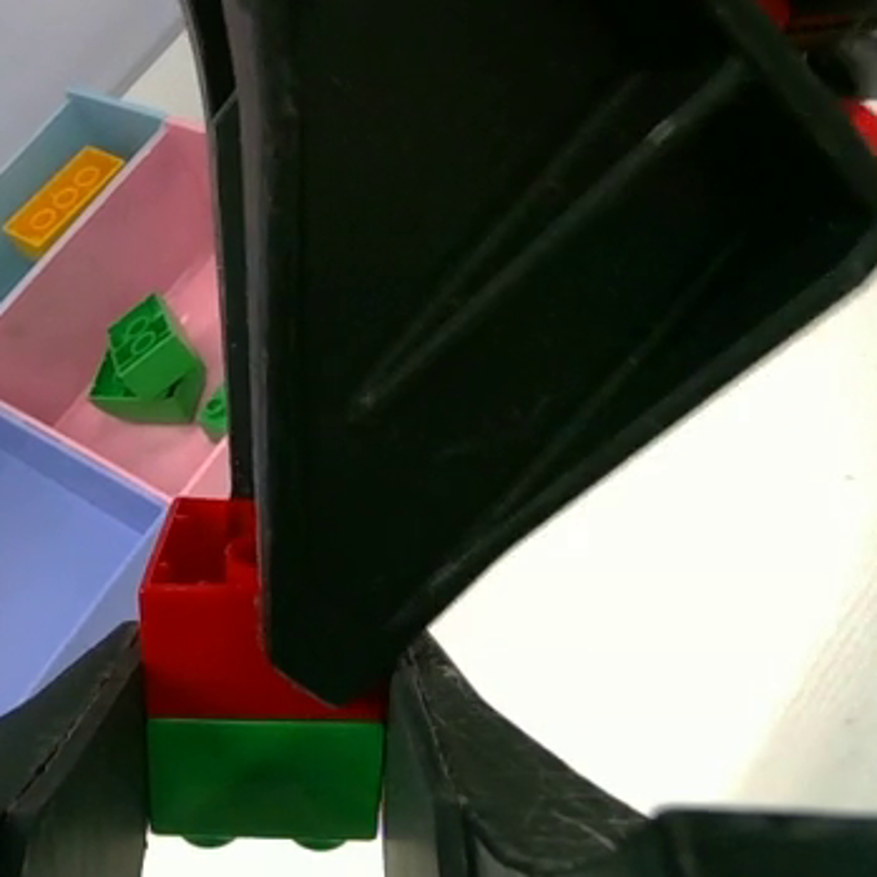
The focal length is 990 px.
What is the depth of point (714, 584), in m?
0.360
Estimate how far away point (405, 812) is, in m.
0.095
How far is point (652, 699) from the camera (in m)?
0.348
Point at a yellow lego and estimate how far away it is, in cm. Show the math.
Pixel: (69, 192)
Endpoints: (18, 244), (108, 153)
Size in the image = √((108 − 18)² + (244 − 153)²) = 128 px
True size ≈ 6.5 cm
Depth = focal length × true size ÷ size in the image = 990 × 6.5 ÷ 128 = 50.3 cm
